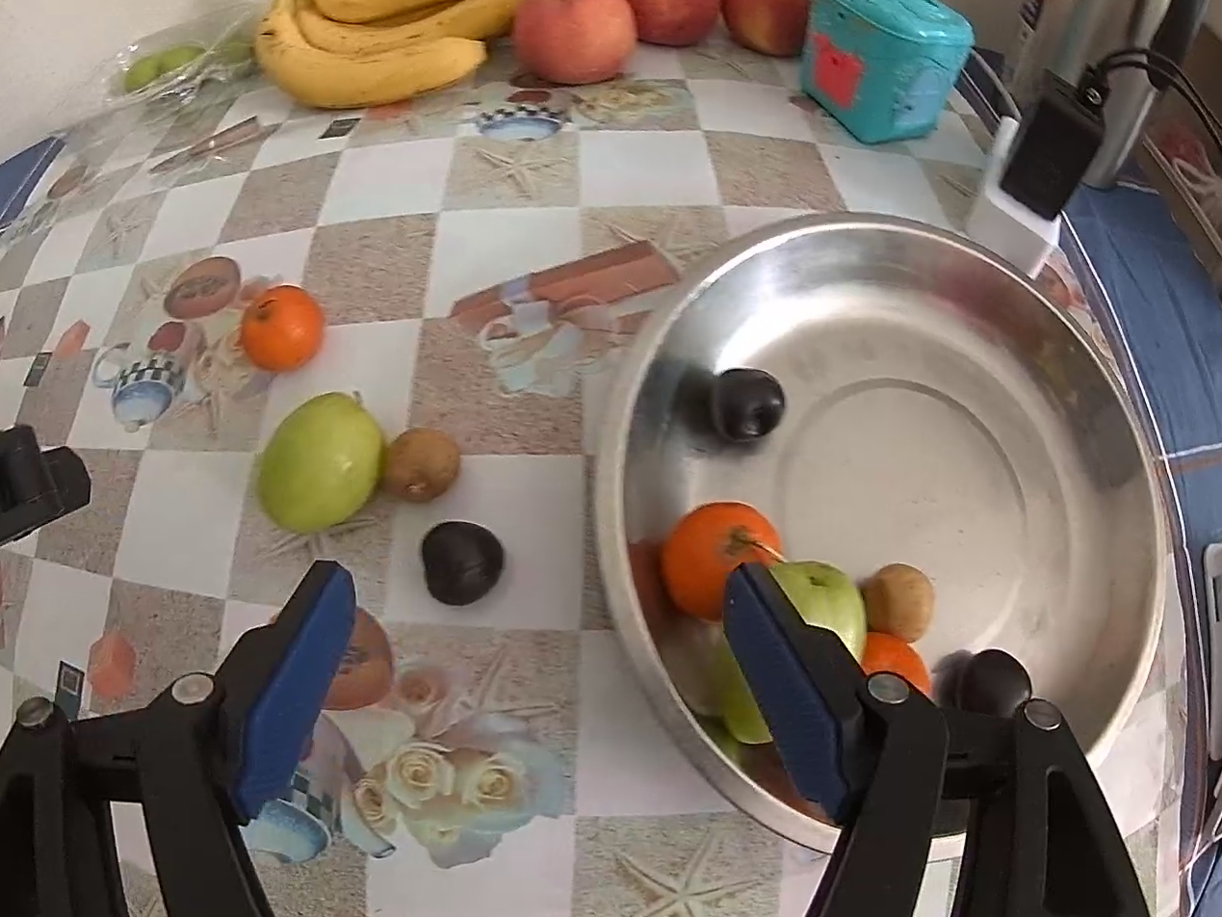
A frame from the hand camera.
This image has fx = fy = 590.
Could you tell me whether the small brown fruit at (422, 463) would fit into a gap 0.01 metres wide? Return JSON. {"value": false}
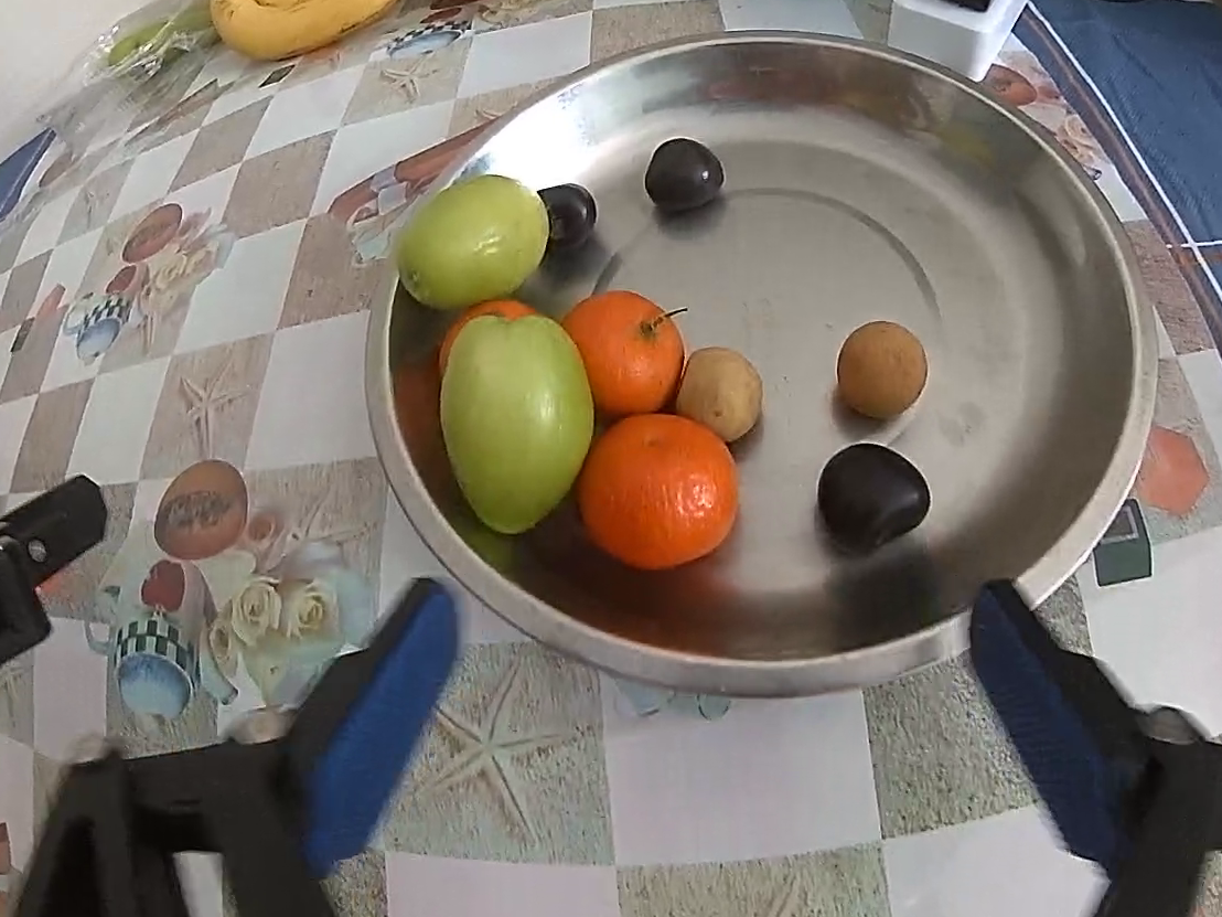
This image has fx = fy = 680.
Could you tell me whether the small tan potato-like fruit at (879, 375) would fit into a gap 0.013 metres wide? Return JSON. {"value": false}
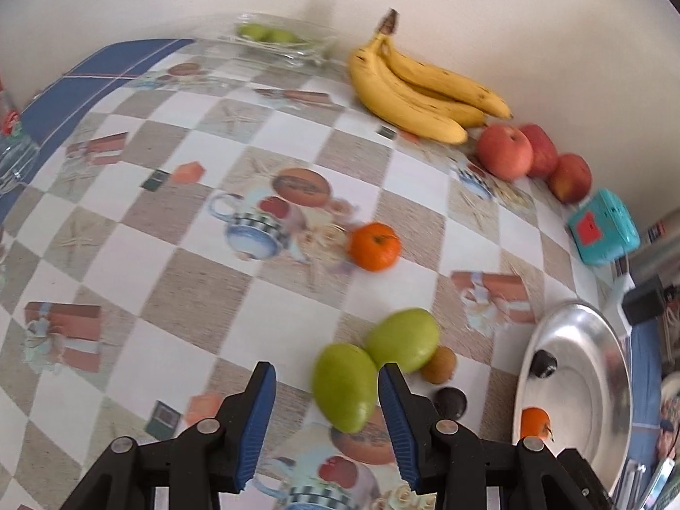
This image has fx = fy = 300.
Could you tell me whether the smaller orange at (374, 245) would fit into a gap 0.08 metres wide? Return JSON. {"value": true}
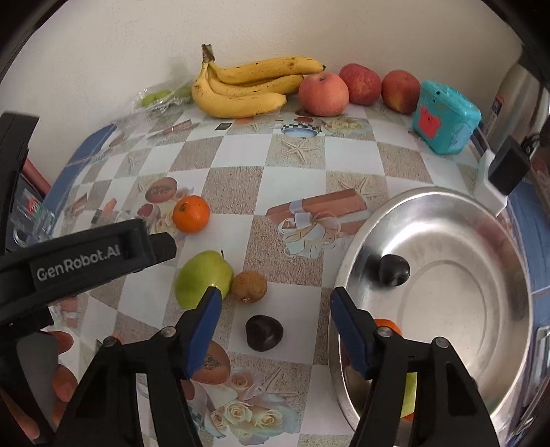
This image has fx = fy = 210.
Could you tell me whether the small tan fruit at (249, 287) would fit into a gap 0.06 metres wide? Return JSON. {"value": true}
